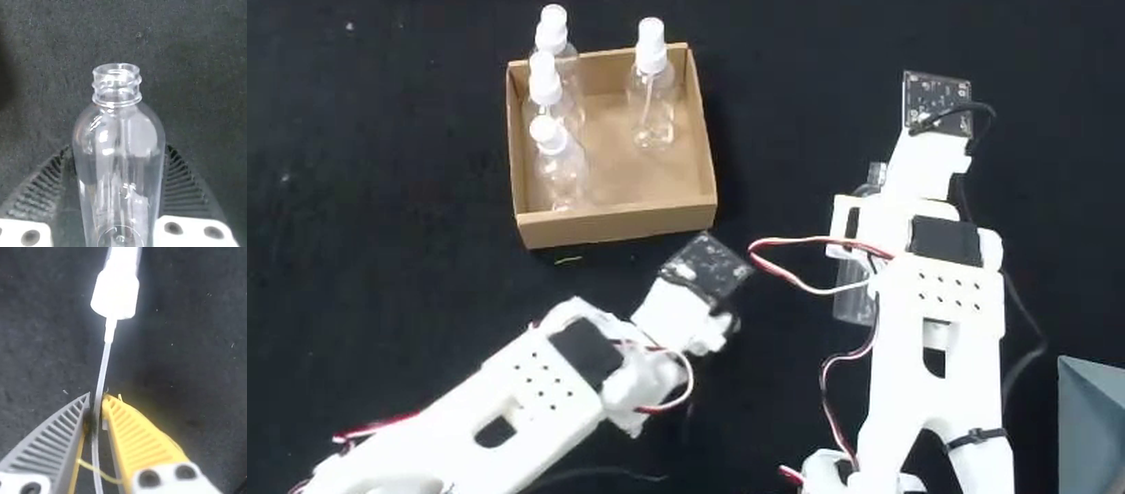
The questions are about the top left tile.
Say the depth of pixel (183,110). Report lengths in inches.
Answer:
About 7.8 inches from the camera.
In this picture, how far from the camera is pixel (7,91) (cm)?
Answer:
It's roughly 19.8 centimetres from the lens.
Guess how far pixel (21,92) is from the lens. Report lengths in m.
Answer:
0.198 metres or so.
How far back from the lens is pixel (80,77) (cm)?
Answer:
The depth is 19.8 centimetres.
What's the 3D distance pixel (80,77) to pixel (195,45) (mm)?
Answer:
Roughly 100 millimetres in a straight line.
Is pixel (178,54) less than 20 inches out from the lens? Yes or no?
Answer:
Yes
